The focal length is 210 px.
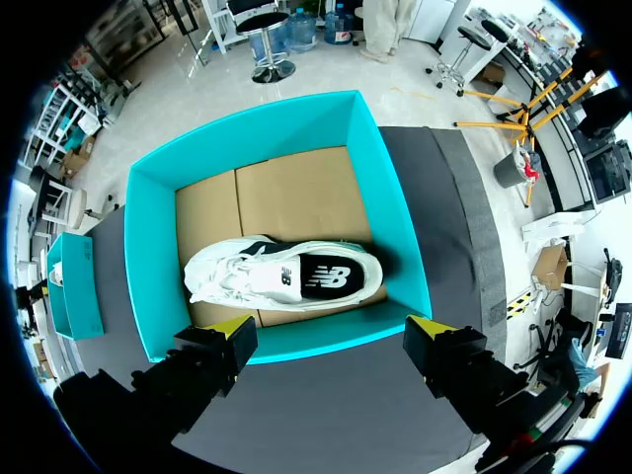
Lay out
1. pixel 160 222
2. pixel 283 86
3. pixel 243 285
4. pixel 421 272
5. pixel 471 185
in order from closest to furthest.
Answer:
1. pixel 421 272
2. pixel 243 285
3. pixel 160 222
4. pixel 471 185
5. pixel 283 86

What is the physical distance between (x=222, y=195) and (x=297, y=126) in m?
0.179

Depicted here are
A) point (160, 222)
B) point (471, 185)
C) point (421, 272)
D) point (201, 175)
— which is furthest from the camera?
point (471, 185)

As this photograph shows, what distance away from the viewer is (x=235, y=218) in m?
0.327

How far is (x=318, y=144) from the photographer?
0.334 metres

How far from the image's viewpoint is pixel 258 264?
0.757ft

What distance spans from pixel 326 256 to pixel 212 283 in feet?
0.507

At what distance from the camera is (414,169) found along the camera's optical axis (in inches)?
14.22

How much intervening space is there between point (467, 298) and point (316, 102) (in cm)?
42.7

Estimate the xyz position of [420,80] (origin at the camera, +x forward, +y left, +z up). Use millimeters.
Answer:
(1343, -814, 1496)

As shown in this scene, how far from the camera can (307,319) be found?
0.314 m

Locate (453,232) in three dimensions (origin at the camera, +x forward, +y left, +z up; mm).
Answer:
(351, -235, 20)

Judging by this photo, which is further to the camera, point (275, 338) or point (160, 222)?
point (160, 222)

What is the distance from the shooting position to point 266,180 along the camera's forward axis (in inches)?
13.27

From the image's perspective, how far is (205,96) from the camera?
48.93 inches

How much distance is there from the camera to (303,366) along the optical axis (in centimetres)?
31.0

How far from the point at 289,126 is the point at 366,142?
0.115 meters

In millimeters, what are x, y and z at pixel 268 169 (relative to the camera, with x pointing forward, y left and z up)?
(339, 112, 130)

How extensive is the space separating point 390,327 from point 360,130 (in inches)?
9.77

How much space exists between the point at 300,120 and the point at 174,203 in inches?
11.52

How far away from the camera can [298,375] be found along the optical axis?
1.009ft

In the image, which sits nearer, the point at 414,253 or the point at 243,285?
the point at 414,253

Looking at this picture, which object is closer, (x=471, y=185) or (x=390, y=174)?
(x=390, y=174)
